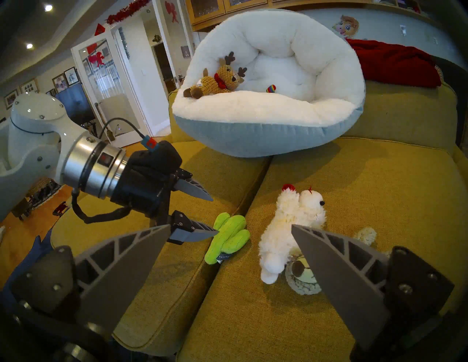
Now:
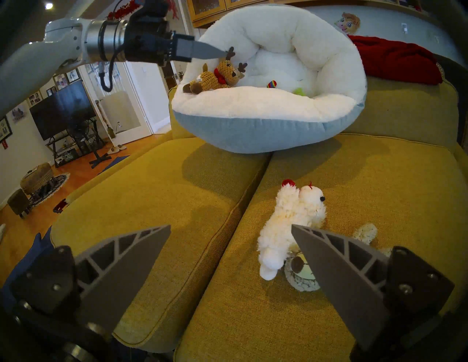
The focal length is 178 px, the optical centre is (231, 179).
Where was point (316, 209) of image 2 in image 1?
[316, 213]
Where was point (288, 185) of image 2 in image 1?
[288, 189]
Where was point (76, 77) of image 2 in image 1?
[75, 80]
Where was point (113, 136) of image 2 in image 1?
[112, 139]
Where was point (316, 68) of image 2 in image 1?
[315, 72]
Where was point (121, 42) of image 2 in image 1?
moved
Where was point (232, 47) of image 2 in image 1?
[232, 52]
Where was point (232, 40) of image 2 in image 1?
[232, 45]
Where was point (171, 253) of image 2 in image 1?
[172, 257]
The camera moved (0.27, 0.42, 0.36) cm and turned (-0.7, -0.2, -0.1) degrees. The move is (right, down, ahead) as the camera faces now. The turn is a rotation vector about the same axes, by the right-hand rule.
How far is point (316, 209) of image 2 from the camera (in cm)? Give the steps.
Match in image 1: (316, 213)
Lens distortion: small
Corrected for the turn = (316, 213) rotated by (0.7, 0.2, 0.1) degrees = (317, 211)
Disparity in y = 211 - 209 = 2 px, too small to triangulate
Estimated depth ≈ 26.1 cm
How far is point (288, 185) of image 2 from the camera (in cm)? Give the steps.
Match in image 1: (288, 189)
Lens distortion: small
Corrected for the turn = (288, 189) rotated by (0.7, 0.2, 0.1) degrees = (289, 187)
Disparity in y = 187 - 185 = 2 px, too small to triangulate
Estimated depth ≈ 28.5 cm
